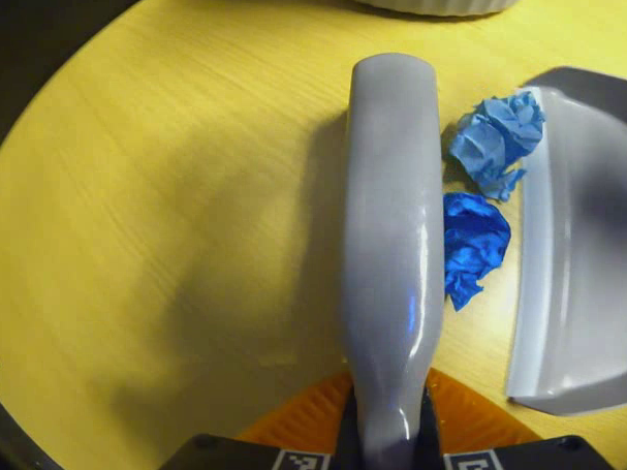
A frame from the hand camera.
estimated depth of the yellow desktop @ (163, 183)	19.4 centimeters
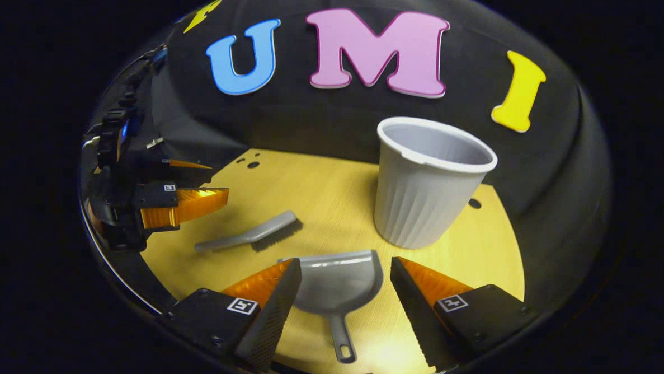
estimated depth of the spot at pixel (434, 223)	25.4 centimeters
